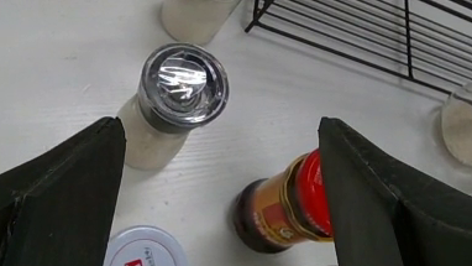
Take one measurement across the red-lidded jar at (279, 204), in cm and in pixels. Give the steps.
Real size ≈ 5.9 cm
Opposite edges: (273, 176), (289, 248)
Size in the image = √((289 − 273)² + (248 − 176)²) = 74 px
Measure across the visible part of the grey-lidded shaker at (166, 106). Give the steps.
Real size ≈ 4.7 cm
Opposite edges: (140, 80), (190, 131)
Size in the image = √((190 − 140)² + (131 − 80)²) = 71 px
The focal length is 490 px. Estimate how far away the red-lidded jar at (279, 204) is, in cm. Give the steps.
Distance = focal length × real size / size in the image = 490 × 5.9 / 74 = 39.1 cm
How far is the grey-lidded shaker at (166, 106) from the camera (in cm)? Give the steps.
Distance = focal length × real size / size in the image = 490 × 4.7 / 71 = 32.4 cm
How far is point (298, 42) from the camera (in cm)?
55.6
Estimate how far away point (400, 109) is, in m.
0.576
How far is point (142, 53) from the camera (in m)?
0.470
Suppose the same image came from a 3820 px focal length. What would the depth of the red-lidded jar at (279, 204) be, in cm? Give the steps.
Distance = focal length × real size / size in the image = 3820 × 5.9 / 74 = 304.6 cm
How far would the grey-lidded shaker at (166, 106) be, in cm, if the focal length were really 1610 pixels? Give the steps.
Distance = focal length × real size / size in the image = 1610 × 4.7 / 71 = 106.6 cm
